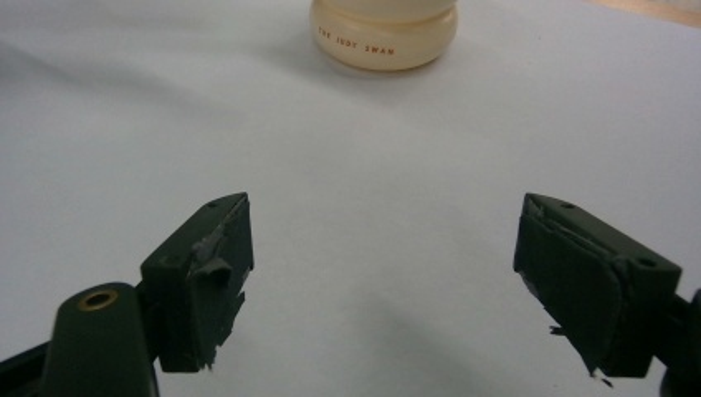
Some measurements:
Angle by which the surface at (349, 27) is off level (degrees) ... 69
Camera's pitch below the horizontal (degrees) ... 53
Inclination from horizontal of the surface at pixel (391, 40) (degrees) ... 70
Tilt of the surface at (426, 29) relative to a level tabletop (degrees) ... 70
